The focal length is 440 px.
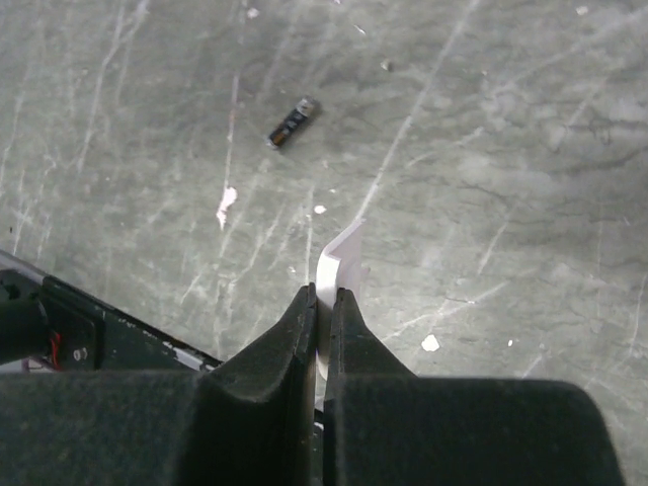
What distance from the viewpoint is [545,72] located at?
204 millimetres

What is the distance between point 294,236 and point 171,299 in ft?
0.465

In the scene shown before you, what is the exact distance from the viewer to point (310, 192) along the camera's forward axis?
28.4 centimetres

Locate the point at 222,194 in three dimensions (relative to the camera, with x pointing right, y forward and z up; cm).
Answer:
(-7.5, 32.8, 3.6)

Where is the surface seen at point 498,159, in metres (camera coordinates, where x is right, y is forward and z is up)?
(0.089, 0.219, 0.043)

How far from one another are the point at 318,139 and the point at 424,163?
7.3 cm

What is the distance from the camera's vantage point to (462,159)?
22.9cm

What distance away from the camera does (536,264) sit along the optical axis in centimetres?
21.3

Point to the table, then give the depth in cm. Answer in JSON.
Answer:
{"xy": [566, 152], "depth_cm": 20.2}

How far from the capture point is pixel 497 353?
0.748ft

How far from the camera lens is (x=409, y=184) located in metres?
0.247

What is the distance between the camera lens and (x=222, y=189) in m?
0.328

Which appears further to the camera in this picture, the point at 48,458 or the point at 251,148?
the point at 251,148

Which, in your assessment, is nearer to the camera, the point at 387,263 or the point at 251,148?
the point at 387,263

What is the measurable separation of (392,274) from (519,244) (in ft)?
0.242

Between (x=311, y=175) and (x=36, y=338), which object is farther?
(x=36, y=338)

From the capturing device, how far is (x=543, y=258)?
0.211m

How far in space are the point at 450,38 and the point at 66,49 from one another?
37.7 centimetres
